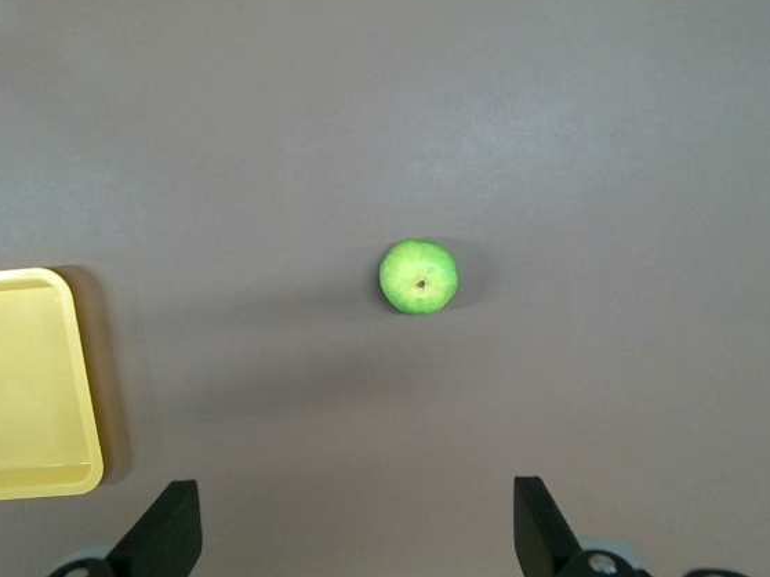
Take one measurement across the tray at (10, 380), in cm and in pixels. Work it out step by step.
Physical span: about 26.3 cm
Edges: (11, 271), (27, 497)
Span in the image = sqrt((27 - 11)^2 + (497 - 271)^2) = 227 px
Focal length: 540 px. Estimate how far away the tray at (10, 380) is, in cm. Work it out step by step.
Depth = focal length * physical span / span in the image = 540 * 26.3 / 227 = 62.6 cm
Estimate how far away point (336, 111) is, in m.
0.55
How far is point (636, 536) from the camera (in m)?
0.61
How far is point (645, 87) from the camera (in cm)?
53.4
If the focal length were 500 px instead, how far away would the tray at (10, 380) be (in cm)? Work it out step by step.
Depth = focal length * physical span / span in the image = 500 * 26.3 / 227 = 57.9 cm
